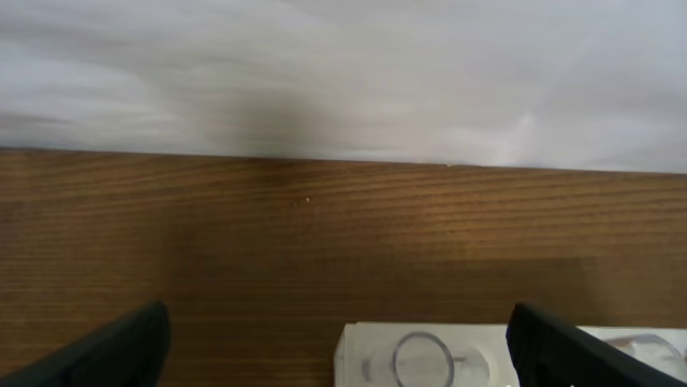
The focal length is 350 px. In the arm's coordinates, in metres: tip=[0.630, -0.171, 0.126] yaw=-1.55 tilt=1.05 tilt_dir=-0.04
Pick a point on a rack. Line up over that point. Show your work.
Rack: at (430, 360)
Spot straight below the gripper: (323, 372)
Error right in the image ≈ 0.037 m
Error up in the image ≈ -0.003 m
Image right, in the arm's axes = (cos(yaw), sin(yaw)) = (cos(-1.55), sin(-1.55)) = (0.021, -1.000)
Image up, in the arm's axes = (-sin(yaw), cos(yaw)) = (1.000, 0.021)
Move = error right × image right + error up × image up = 0.037 × (0.021, -1.000) + (-0.003) × (1.000, 0.021) = (-0.002, -0.037) m
Target = tip + move = (0.630, -0.171) + (-0.002, -0.037) = (0.628, -0.208) m
Length of the move = √((-0.002)² + (-0.037)²) = 0.037 m
Lined up before the move (within 0.02 m)? 0.037 ≥ 0.02, so no
